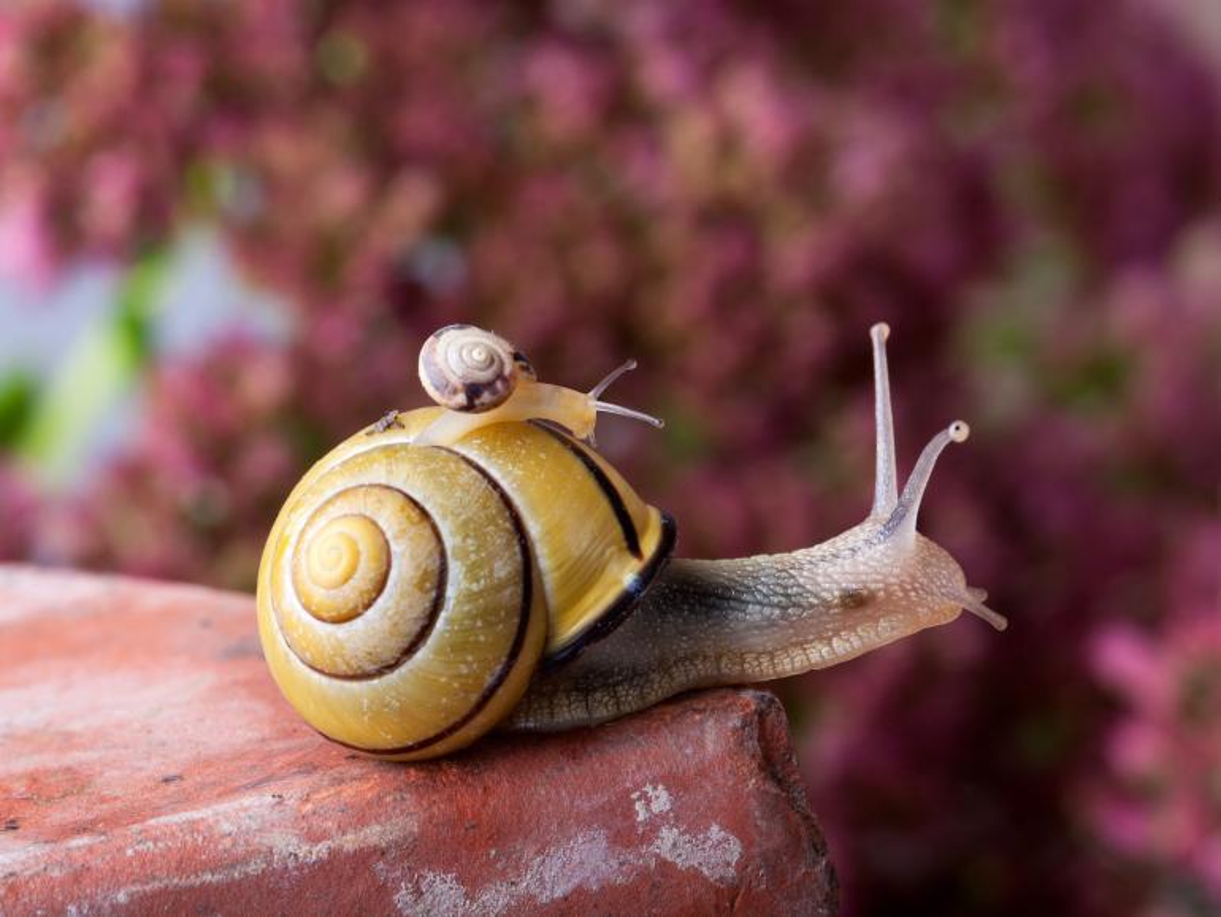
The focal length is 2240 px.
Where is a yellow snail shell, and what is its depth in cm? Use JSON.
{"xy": [446, 579], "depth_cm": 12.1}
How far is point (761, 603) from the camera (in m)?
0.13
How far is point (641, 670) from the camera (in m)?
0.13
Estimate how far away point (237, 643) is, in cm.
15.2
